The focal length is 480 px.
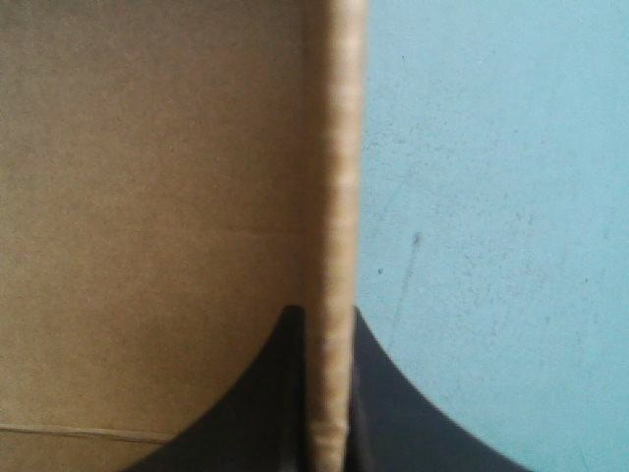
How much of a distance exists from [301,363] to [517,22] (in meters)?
0.396

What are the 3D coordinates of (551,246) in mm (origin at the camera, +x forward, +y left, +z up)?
(371, -181, -25)

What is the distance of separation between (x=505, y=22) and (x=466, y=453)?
407 millimetres

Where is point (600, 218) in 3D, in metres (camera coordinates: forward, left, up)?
(0.378, -0.222, -0.004)

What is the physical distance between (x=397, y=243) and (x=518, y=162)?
0.383 feet

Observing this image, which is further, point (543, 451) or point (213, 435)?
point (543, 451)

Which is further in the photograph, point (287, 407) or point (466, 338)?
point (466, 338)

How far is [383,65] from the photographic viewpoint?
383 millimetres

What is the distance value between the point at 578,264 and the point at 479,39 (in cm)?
19.2

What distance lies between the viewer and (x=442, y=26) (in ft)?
1.290

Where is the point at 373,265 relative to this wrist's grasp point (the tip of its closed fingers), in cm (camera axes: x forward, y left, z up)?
(23.2, -4.3, -0.6)

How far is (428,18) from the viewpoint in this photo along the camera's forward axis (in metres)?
0.393

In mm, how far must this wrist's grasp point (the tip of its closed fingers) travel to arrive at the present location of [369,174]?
255

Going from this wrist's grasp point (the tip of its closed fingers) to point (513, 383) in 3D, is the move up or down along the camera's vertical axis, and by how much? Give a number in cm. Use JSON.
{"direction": "down", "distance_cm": 9.0}

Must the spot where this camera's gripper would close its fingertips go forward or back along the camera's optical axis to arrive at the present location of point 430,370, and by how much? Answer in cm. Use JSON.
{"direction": "forward", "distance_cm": 22.3}

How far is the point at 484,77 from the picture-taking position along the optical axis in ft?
1.276

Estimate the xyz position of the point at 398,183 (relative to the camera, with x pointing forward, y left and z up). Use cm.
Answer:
(36.8, -6.4, 2.3)

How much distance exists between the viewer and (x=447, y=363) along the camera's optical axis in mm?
348

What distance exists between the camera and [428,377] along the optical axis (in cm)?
34.5

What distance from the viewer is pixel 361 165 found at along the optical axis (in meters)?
0.365

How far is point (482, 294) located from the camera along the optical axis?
14.13 inches

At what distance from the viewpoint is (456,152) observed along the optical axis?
377 mm

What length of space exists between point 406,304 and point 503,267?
0.080 meters

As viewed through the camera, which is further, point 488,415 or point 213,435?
point 488,415

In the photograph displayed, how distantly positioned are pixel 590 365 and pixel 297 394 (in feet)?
1.156
